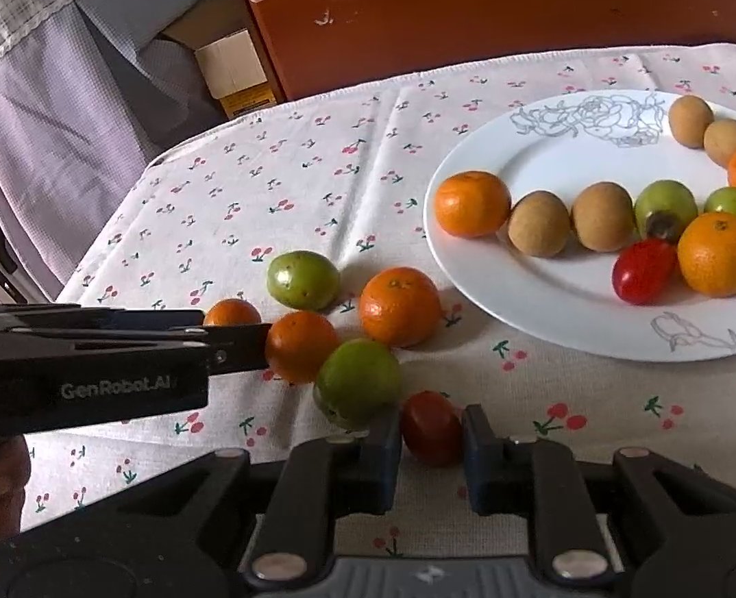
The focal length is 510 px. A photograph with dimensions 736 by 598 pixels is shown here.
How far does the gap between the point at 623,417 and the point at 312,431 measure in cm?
11.1

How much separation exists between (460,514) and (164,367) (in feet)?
0.322

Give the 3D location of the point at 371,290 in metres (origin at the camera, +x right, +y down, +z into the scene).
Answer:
(0.001, -0.004, 0.201)

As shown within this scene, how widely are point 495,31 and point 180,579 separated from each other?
0.403 metres

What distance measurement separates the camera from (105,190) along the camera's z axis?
58.4 cm

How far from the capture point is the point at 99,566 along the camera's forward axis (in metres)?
0.053

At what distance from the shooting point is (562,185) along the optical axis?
0.237 m

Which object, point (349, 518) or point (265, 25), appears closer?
point (349, 518)

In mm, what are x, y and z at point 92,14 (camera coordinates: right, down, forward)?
(-329, -322, 460)

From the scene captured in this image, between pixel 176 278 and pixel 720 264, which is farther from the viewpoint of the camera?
pixel 176 278

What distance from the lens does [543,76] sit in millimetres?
334

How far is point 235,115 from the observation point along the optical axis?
0.602 meters

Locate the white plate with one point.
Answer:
[504,275]

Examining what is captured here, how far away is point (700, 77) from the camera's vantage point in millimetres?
281

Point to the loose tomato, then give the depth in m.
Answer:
[432,427], 0.136 m

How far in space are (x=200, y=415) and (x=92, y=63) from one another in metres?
0.485

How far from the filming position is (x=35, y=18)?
0.431 m

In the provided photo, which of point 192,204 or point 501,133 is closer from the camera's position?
point 501,133

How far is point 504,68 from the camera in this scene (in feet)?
1.171
